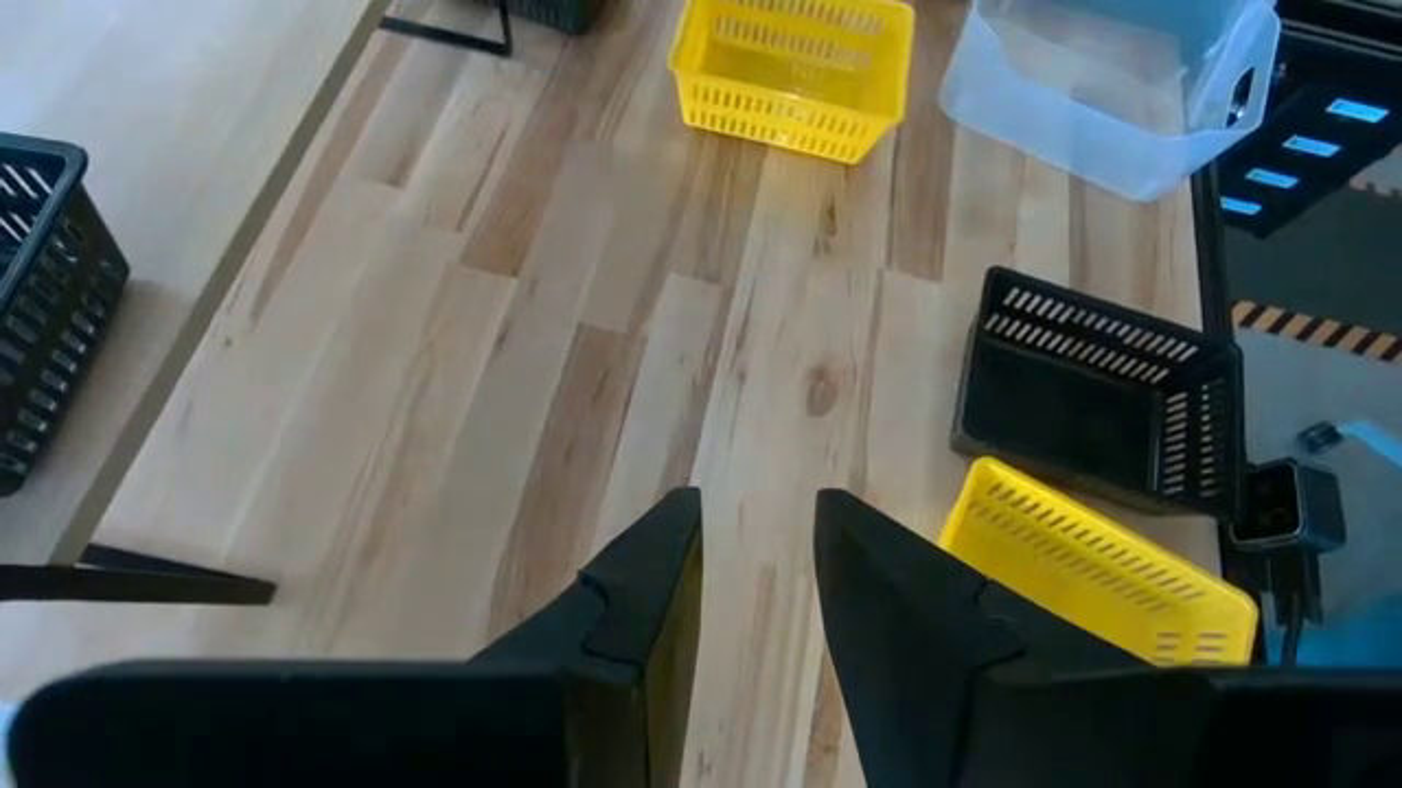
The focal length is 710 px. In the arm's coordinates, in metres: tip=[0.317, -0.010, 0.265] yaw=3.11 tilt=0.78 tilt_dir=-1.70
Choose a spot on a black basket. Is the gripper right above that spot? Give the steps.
Black basket: at (1098, 386)
Where the gripper would land: (673, 663)
Offset right in the image ≈ 0.270 m
Offset up in the image ≈ 0.169 m
Image right, in the arm's axes = (cos(yaw), sin(yaw)) = (cos(3.11), sin(3.11)) = (-1.000, 0.032)
Image up, in the arm's axes = (-sin(yaw), cos(yaw)) = (-0.032, -1.000)
Move = offset right · image right + offset up · image up = 0.270 · (-1.000, 0.032) + 0.169 · (-0.032, -1.000) = (-0.275, -0.160) m
New position = tip + move = (0.317, -0.010) + (-0.275, -0.160) = (0.042, -0.170) m
Distance to move = √((-0.275)² + (-0.160)²) = 0.318 m
Lined up (within 0.02 m)? 0.318 ≥ 0.02, so no
